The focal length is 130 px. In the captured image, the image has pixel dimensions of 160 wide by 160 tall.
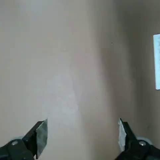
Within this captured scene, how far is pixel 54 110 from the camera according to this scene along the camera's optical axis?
555 millimetres

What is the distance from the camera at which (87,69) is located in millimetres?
520

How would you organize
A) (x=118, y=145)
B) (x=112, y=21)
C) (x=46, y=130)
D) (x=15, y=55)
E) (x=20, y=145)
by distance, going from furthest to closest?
1. (x=118, y=145)
2. (x=15, y=55)
3. (x=112, y=21)
4. (x=46, y=130)
5. (x=20, y=145)

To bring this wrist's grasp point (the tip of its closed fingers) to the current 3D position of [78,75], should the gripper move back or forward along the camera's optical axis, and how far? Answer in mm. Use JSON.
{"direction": "forward", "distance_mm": 370}

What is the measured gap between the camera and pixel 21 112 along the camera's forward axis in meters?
0.565

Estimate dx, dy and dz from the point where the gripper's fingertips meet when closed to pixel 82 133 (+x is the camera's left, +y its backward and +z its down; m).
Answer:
(-0.008, -0.409, 0.181)

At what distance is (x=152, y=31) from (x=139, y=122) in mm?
381

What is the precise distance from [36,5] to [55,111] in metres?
0.420

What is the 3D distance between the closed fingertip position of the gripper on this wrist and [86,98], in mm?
385

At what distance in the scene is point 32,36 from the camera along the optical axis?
51.3 cm

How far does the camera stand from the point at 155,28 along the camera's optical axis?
478 mm

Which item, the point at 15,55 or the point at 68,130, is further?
the point at 68,130

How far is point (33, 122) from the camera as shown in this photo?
569 millimetres

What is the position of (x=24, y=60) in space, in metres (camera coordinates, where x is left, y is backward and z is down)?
(0.217, -0.529, -0.077)

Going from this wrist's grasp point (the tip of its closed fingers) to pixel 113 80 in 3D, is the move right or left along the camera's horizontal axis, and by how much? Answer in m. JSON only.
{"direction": "right", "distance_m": 0.134}

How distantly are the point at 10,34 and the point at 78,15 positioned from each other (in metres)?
0.271

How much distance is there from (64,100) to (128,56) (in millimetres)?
314

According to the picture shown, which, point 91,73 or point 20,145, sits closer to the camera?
point 20,145

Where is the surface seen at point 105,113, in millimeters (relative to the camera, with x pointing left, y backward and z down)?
(-110, -544, 143)

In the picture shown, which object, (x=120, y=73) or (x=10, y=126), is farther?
(x=10, y=126)

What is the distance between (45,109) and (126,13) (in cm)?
50.1

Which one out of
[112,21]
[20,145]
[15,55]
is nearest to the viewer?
[20,145]

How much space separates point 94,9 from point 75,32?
0.109 metres

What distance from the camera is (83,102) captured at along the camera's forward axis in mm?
542

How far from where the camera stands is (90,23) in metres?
0.492

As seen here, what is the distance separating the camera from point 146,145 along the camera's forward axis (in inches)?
3.48

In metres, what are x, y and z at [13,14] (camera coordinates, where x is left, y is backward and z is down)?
(0.248, -0.505, -0.246)
